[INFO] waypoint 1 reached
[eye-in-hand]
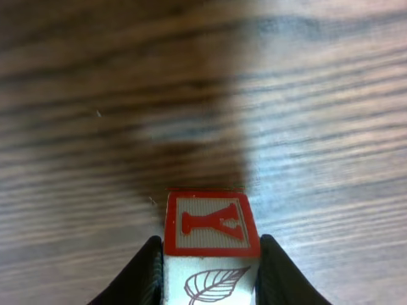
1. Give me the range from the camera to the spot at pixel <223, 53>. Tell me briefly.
Its depth is about 79 mm.
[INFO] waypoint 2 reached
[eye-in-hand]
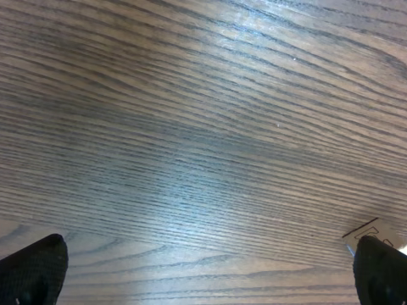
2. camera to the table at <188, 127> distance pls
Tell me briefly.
About 162 mm.
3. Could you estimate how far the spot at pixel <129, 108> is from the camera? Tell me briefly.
155 mm from the camera.
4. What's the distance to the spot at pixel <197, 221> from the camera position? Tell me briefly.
It's about 190 mm away.
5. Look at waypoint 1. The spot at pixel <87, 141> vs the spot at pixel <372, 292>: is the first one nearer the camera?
yes
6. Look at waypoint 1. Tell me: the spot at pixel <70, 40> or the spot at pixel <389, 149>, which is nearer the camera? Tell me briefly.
The spot at pixel <70, 40>, I think.
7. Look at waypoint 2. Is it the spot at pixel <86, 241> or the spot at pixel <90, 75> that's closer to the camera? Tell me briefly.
It's the spot at pixel <90, 75>.
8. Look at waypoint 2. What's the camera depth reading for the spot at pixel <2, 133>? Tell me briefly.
The spot at pixel <2, 133> sits about 155 mm away.
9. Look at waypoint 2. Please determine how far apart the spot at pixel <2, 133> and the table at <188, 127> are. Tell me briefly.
It's about 105 mm.
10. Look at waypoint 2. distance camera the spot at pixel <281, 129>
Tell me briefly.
166 mm, roughly.
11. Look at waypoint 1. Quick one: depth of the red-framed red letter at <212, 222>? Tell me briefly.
That's 91 mm.
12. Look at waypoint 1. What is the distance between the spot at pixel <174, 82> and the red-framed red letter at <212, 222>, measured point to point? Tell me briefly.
Just about 46 mm.
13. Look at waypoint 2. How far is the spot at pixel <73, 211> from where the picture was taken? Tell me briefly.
Somewhere near 179 mm.
